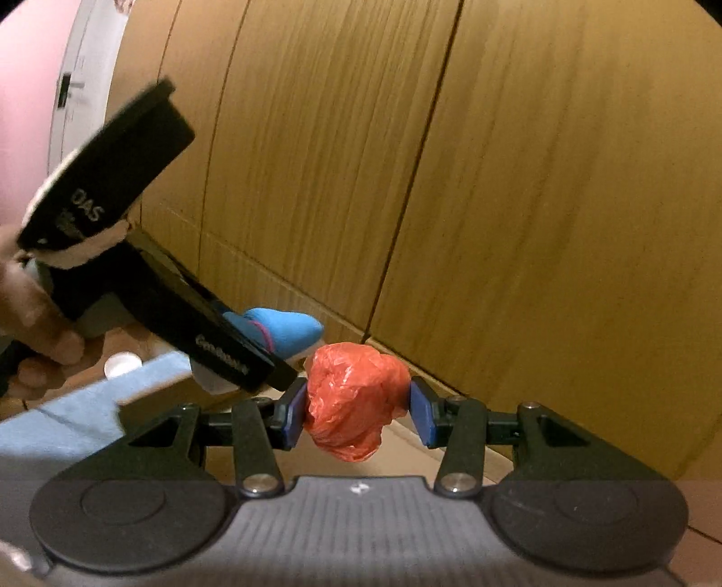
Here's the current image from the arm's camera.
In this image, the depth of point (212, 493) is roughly 5 cm.
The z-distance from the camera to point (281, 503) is 5 cm.
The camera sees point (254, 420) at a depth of 8 cm.
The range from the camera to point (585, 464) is 5 cm.
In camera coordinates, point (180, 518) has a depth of 4 cm.
